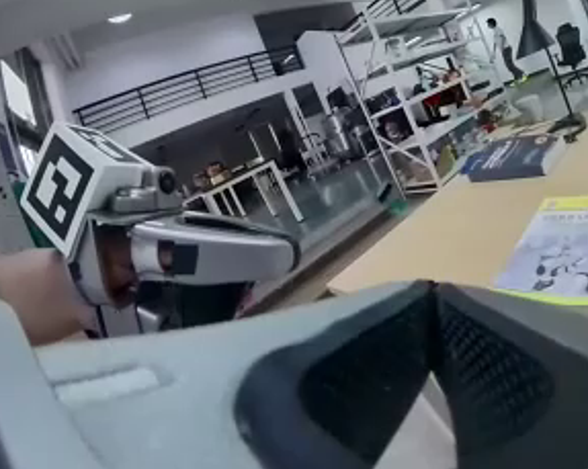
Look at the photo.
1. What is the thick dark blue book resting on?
The thick dark blue book is resting on the light wooden table.
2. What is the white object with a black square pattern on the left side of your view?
A fiducial marker cube
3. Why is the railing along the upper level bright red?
It isn't red; it's black.
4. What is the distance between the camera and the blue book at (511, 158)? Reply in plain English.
In this image, the depth of the blue book at (511, 158) is roughly 0.663 m.
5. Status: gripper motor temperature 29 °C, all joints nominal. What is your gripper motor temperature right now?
My gripper motor temperature is 29 °C.
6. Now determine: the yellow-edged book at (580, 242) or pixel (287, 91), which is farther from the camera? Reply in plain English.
Checking the yellow-edged book at (580, 242) against pixel (287, 91), the farther from the camera turns out to be pixel (287, 91).
